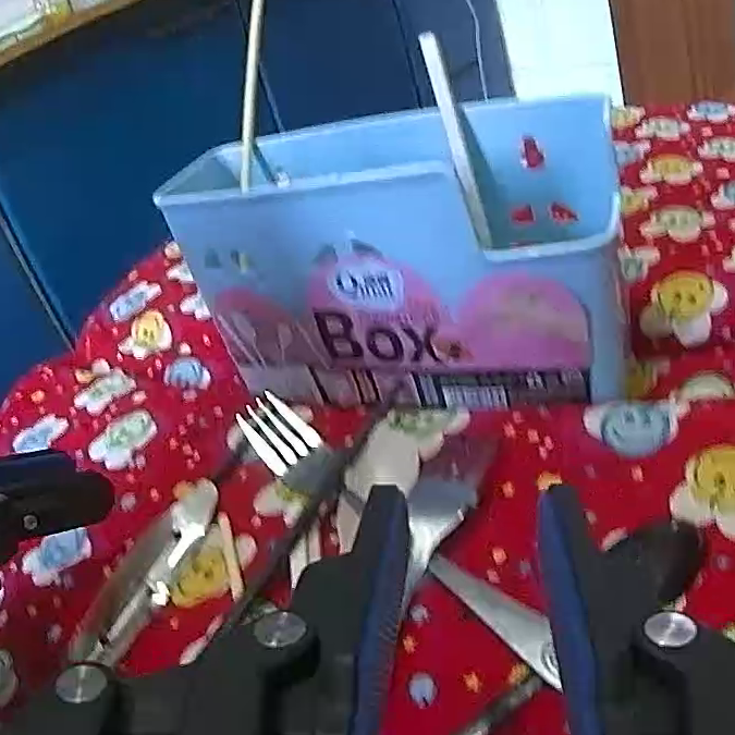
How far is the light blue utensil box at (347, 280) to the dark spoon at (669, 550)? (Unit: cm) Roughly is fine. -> Close to 15cm.
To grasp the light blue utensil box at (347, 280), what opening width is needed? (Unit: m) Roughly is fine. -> Maybe 0.12m.
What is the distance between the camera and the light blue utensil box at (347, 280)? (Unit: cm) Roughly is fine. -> Approximately 25cm.
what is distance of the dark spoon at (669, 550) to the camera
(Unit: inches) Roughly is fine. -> Maybe 8in.
